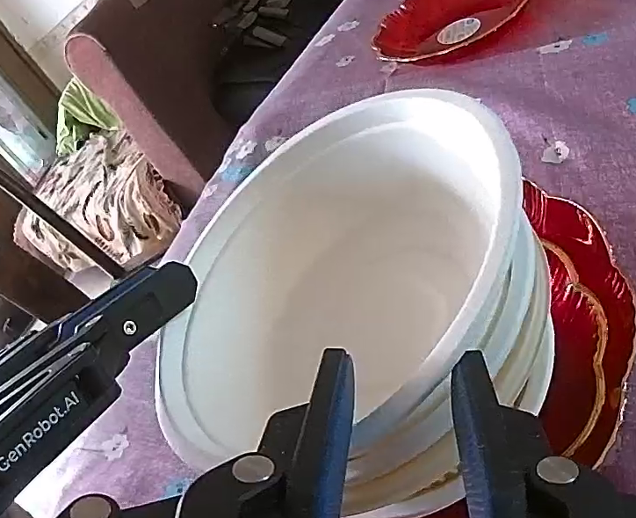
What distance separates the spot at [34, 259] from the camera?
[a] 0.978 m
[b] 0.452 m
a
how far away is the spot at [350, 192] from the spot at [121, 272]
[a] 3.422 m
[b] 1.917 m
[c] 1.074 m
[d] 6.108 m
c
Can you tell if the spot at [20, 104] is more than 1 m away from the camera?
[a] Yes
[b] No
a
